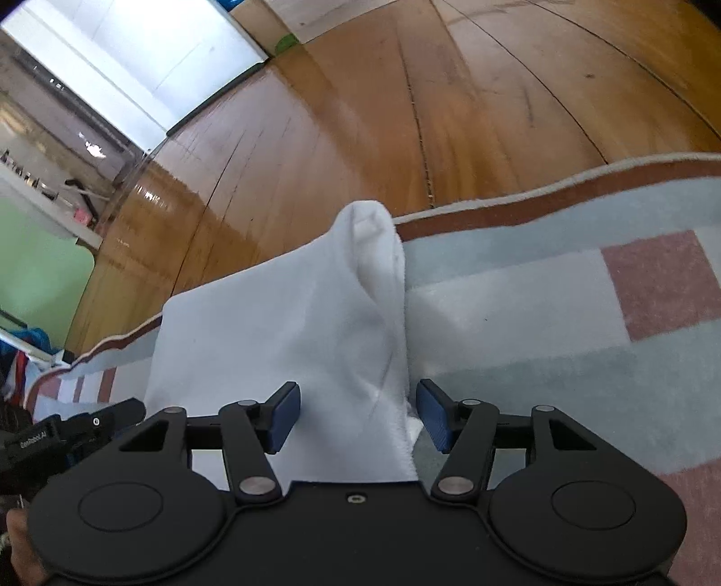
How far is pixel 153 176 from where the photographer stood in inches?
36.00

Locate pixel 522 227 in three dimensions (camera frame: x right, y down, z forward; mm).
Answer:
(103, -55, 197)

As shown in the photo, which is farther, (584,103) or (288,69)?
(288,69)

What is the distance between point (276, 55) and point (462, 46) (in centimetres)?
89.8

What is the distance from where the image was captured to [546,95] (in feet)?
0.83

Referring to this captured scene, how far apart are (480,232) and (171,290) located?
0.41m

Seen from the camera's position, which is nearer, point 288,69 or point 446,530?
point 446,530

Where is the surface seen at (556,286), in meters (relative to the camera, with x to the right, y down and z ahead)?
(0.109, -0.015, 0.168)

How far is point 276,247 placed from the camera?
0.33 m

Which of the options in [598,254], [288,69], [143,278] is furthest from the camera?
[288,69]

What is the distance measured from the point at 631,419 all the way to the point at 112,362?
62.0cm

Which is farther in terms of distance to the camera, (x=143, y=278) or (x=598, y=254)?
(x=143, y=278)

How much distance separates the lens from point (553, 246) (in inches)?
7.08

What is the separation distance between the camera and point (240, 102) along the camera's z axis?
2.543 feet

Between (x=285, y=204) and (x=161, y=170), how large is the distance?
2.725 feet

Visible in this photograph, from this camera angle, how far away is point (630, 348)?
0.431 ft

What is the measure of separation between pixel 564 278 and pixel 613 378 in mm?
64

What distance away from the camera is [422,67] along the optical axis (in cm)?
38.4

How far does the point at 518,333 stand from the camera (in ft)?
0.55

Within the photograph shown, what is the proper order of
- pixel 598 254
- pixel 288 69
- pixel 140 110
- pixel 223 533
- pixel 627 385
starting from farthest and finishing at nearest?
pixel 140 110
pixel 288 69
pixel 598 254
pixel 627 385
pixel 223 533

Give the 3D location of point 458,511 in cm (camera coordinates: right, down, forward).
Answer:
(1.7, 3.7, 5.3)

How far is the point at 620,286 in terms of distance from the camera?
0.15 m

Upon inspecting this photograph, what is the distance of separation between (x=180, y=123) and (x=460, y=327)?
5.202 ft
